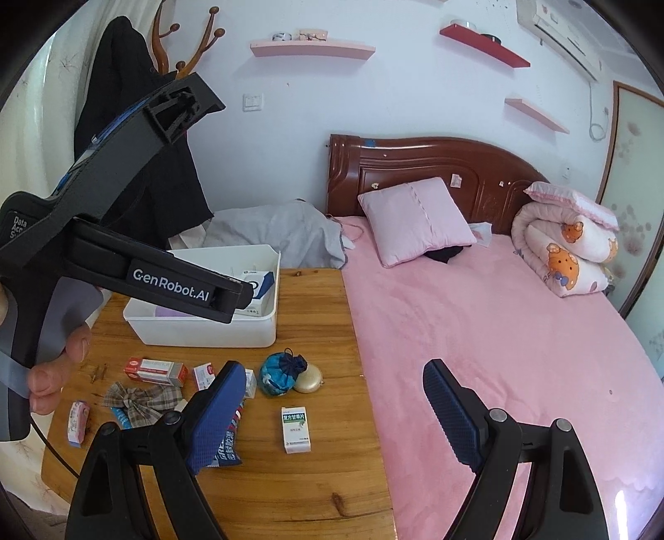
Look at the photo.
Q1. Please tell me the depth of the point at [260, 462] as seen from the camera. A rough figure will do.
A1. Depth: 29 cm.

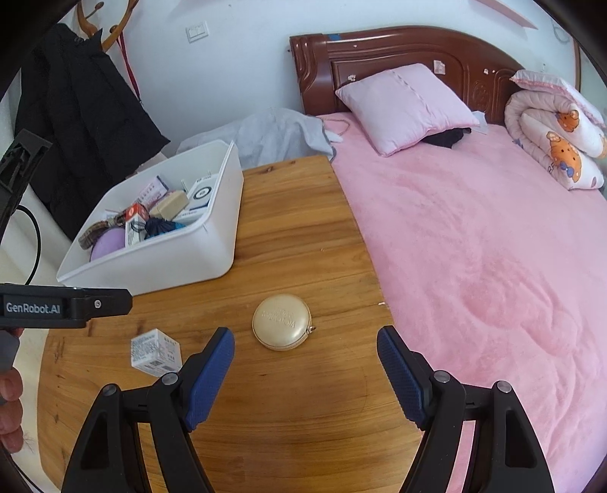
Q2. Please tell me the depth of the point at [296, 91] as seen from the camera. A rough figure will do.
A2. Depth: 79 cm.

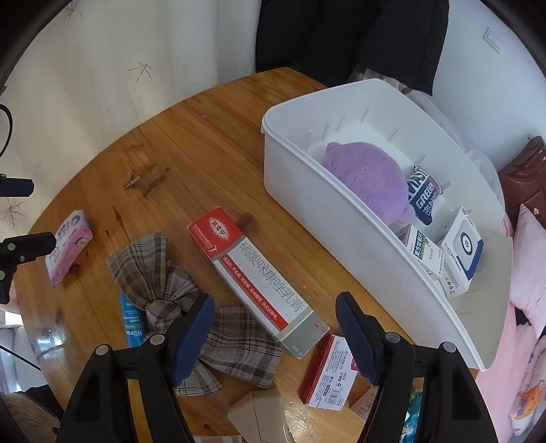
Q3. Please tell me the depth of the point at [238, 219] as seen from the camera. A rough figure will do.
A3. Depth: 19 cm.

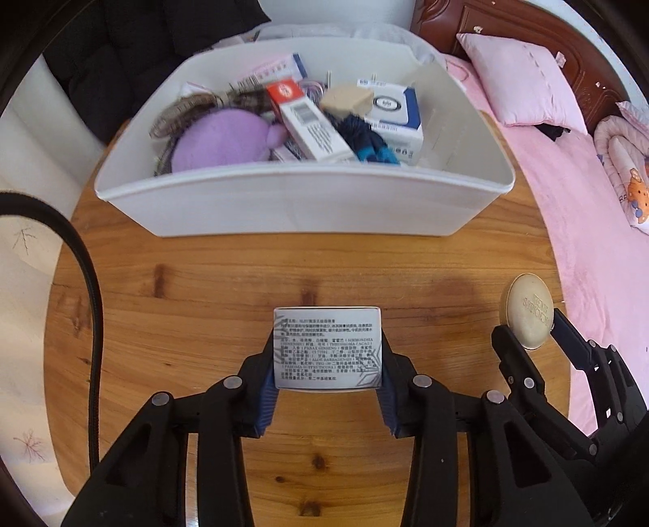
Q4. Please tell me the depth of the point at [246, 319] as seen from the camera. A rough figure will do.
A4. Depth: 18 cm.

